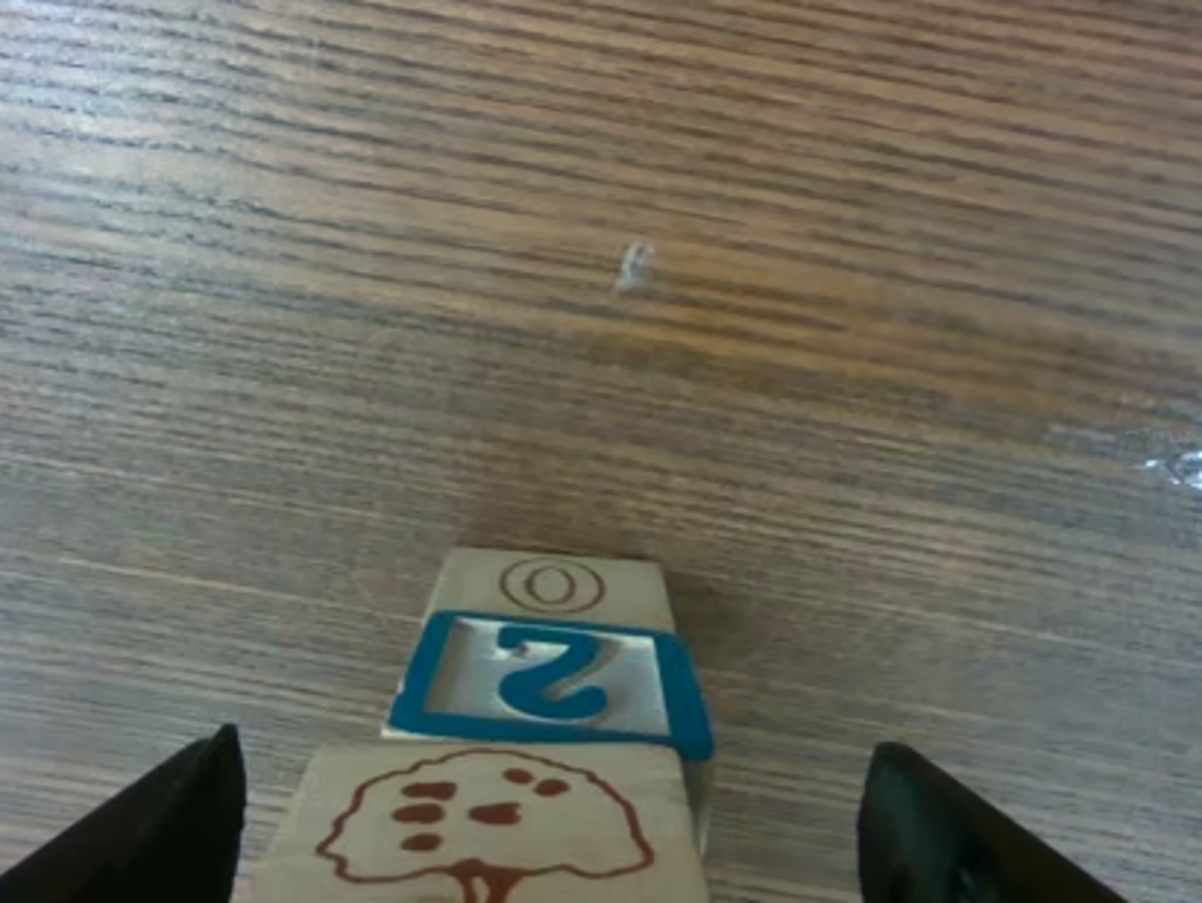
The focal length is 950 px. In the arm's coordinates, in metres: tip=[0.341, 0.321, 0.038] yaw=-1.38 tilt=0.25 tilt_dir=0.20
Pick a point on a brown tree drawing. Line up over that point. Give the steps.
Brown tree drawing: at (491, 819)
Going straight down, the gripper lands at: (553, 614)
Gap right in the image ≈ -0.004 m
Gap up in the image ≈ 0.011 m (measured in the arm's xy plane; from this camera angle, the point appears below the landing spot)
Image right, in the arm's axes = (cos(yaw), sin(yaw)) = (cos(-1.38), sin(-1.38)) = (0.190, -0.982)
Image up, in the arm's axes = (-sin(yaw), cos(yaw)) = (0.982, 0.190)
Move = gap right · image right + gap up · image up = -0.004 · (0.190, -0.982) + 0.011 · (0.982, 0.190) = (0.010, 0.006) m
Goal = tip + move = (0.341, 0.321) + (0.010, 0.006) = (0.351, 0.327) m
Length of the move = √(0.010² + 0.006²) = 0.012 m
Lined up already (within 0.02 m)? 0.012 < 0.02, so yes
